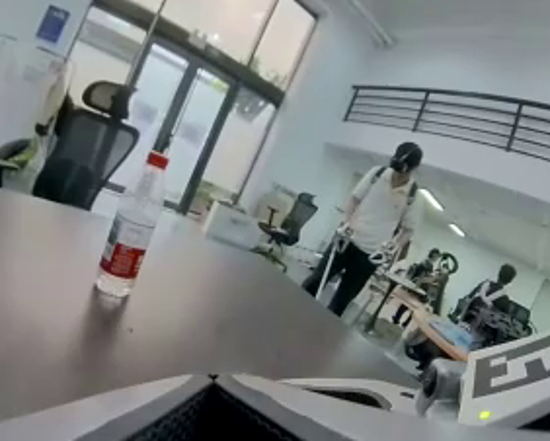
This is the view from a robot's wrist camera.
Measured from the camera, the point at (435,215) is 6.40 m away.
The point at (0,377) is at a depth of 0.17 m.
Between the point at (336,209) and the point at (433,129), the lens is nearest to the point at (433,129).
The distance from the camera to the point at (215,34) is 4.12 m.
As the crow flies, the point at (433,129) to the point at (0,377) is 5.27 m.
In camera coordinates, the point at (215,120) has a depth of 4.61 m.
From the viewpoint of this photo, the point at (233,155) is 4.96 m away.
